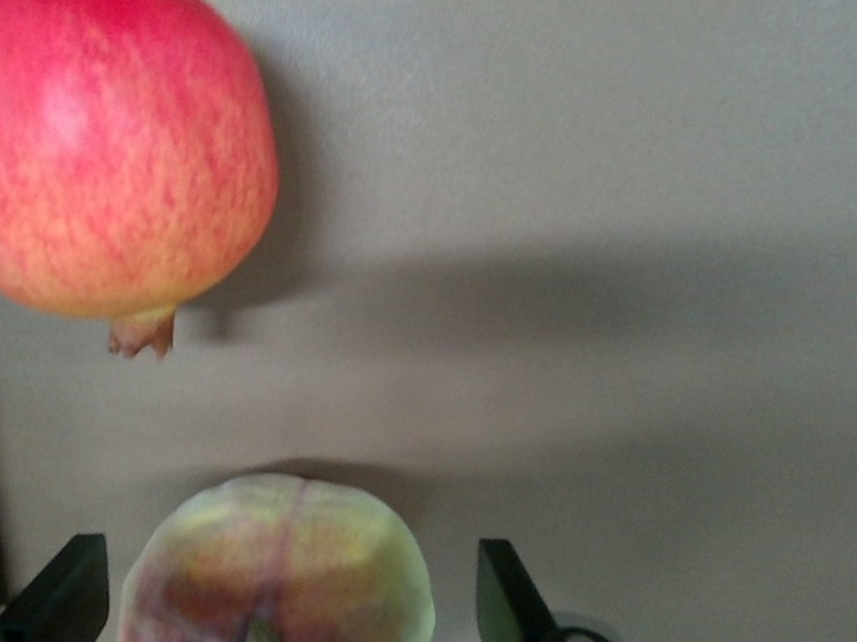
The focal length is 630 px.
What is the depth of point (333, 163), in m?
0.178
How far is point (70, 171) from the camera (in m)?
0.113
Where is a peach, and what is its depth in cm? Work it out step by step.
Pixel: (276, 597)
Opposite edges: (123, 593), (430, 593)
Size in pixels = 430 − 123 = 307 px
Real size ≈ 7.9 cm
Distance = focal length × real size / size in pixels = 630 × 7.9 / 307 = 16.2 cm
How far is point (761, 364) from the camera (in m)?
0.176
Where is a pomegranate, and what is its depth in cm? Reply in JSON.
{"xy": [98, 157], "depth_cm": 11.3}
